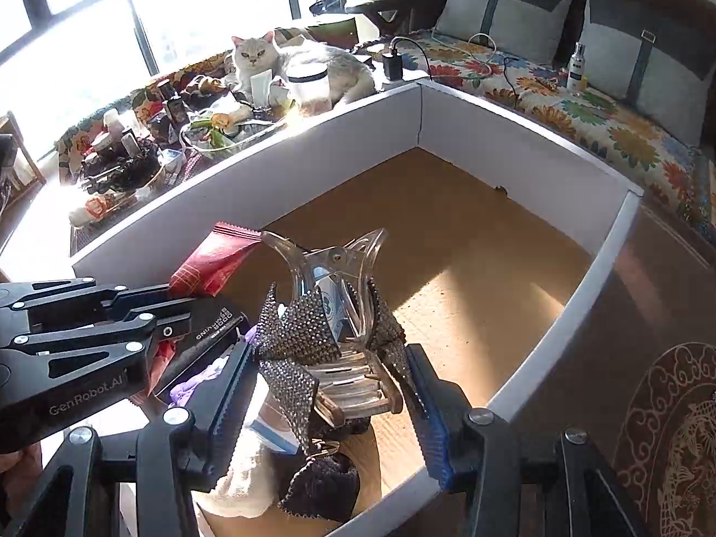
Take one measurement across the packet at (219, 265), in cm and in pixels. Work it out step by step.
Actual size ≈ 2.6 cm
Opposite edges: (197, 247), (231, 276)
Apparent size = √((231 - 197)² + (276 - 247)²) = 45 px
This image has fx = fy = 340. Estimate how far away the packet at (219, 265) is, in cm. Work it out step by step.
Depth = focal length × actual size / apparent size = 340 × 2.6 / 45 = 19.6 cm
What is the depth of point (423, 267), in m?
0.318
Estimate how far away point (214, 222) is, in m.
0.338
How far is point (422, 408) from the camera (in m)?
0.090
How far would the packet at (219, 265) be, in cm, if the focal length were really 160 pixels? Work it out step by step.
Depth = focal length × actual size / apparent size = 160 × 2.6 / 45 = 9.2 cm
